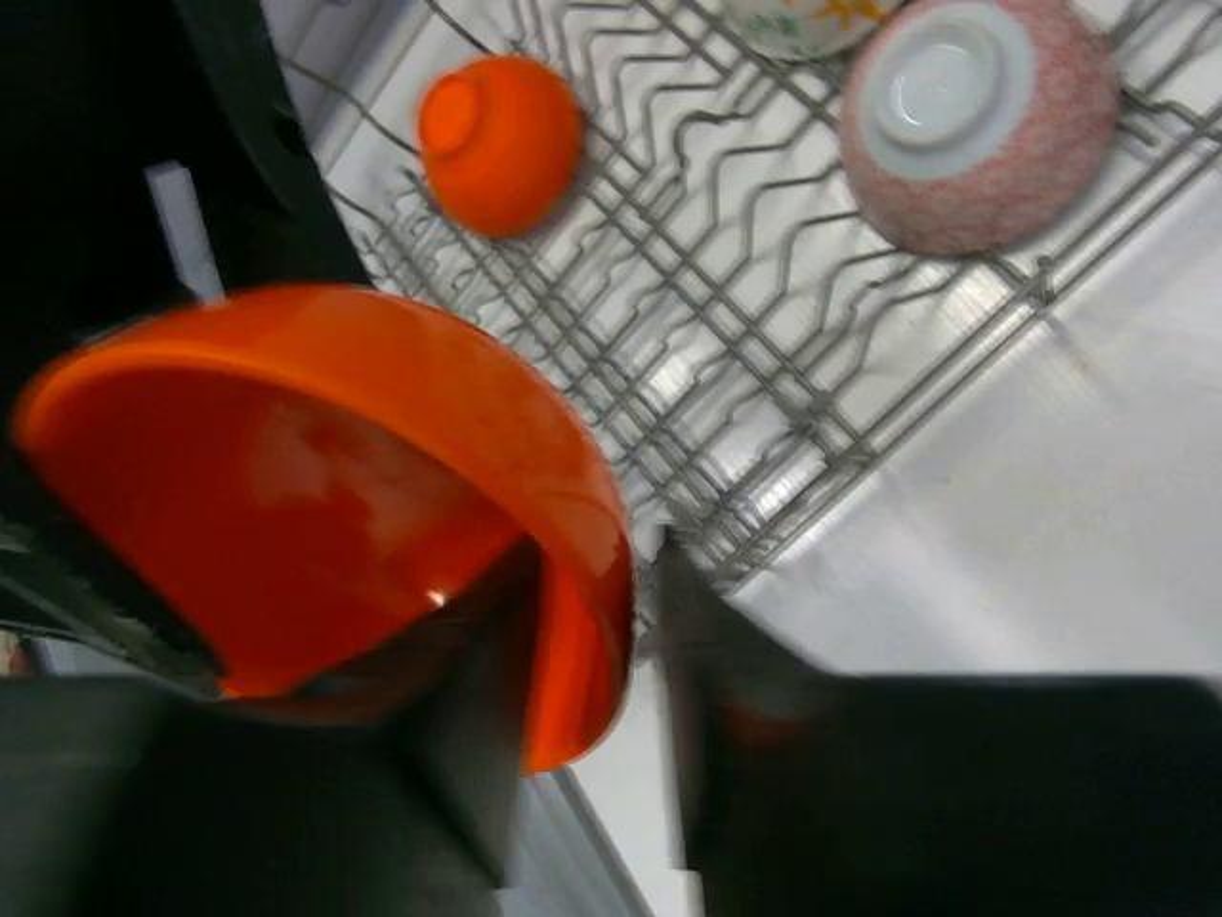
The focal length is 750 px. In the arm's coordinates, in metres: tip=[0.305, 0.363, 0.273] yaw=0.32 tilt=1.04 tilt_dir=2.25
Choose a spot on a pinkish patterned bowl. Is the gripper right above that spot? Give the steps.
Pinkish patterned bowl: at (982, 106)
Spot straight below the gripper: (890, 523)
Gap right in the image ~ 0.054 m
Gap up in the image ~ 0.162 m
Image right, in the arm's axes = (cos(yaw), sin(yaw)) = (cos(0.32), sin(0.32)) = (0.949, 0.315)
Image up, in the arm's axes = (-sin(yaw), cos(yaw)) = (-0.315, 0.949)
Move = gap right * image right + gap up * image up = 0.054 * (0.949, 0.315) + 0.162 * (-0.315, 0.949) = (0.000, 0.171) m
Target = tip + move = (0.305, 0.363) + (0.000, 0.171) = (0.305, 0.534) m
Distance to move = sqrt(0.000**2 + 0.171**2) = 0.171 m
Lined up (within 0.02 m)? 0.171 >= 0.02, so no
